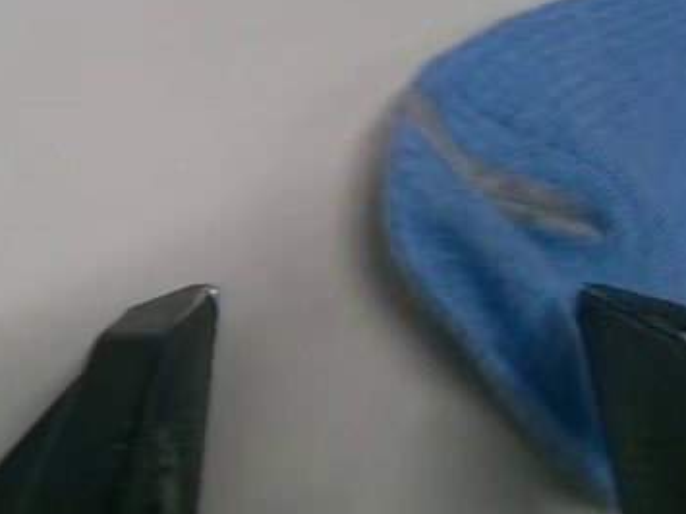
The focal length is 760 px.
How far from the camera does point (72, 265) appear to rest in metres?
0.104

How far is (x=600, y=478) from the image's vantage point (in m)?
0.107

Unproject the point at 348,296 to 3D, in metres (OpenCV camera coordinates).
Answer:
(0.001, 0.006, 0.113)

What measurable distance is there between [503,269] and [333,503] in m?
0.037

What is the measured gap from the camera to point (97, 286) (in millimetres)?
103

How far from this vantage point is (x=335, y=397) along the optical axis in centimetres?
10.5

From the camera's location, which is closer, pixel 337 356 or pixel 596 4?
pixel 337 356

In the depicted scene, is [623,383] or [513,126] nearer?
[623,383]

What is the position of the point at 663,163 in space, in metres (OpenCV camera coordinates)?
(0.053, -0.016, 0.128)

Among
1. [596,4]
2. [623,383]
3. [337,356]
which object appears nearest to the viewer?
[623,383]

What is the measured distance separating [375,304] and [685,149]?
0.206ft

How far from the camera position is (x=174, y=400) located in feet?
0.242

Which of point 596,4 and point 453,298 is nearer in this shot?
point 453,298

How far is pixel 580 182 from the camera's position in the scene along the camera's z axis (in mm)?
114

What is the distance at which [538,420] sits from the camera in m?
0.104

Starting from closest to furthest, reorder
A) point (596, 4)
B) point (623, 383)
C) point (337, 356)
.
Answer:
1. point (623, 383)
2. point (337, 356)
3. point (596, 4)

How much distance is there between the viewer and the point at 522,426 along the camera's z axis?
0.111 m

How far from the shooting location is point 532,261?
0.334 ft

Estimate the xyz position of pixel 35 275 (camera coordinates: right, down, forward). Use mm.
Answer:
(-41, 2, 102)

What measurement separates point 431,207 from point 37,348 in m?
0.054

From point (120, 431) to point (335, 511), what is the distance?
0.136ft

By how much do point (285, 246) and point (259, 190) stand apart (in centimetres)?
1.0
